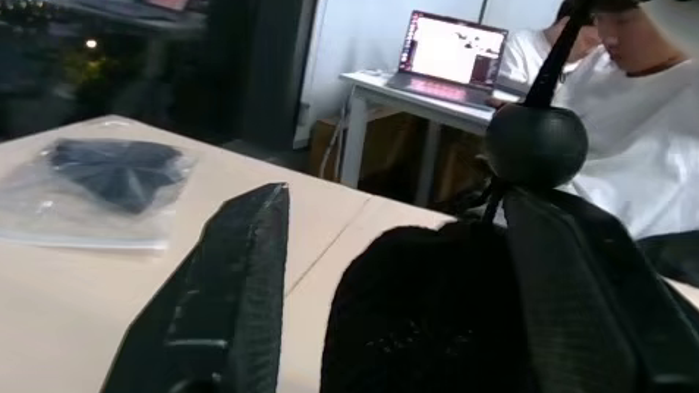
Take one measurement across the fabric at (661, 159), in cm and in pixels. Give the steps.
True span ≈ 27.0 cm
Edges: (654, 75), (668, 232)
Span in pixels = √((668 - 654)² + (232 - 75)²) = 158 px
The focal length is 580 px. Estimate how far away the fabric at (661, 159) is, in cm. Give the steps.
Depth = focal length × true span / span in pixels = 580 × 27.0 / 158 = 99.1 cm
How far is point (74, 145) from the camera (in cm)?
66.8
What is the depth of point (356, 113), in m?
1.512
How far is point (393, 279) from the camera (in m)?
0.116
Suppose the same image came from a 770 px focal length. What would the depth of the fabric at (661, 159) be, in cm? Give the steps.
Depth = focal length × true span / span in pixels = 770 × 27.0 / 158 = 131.6 cm
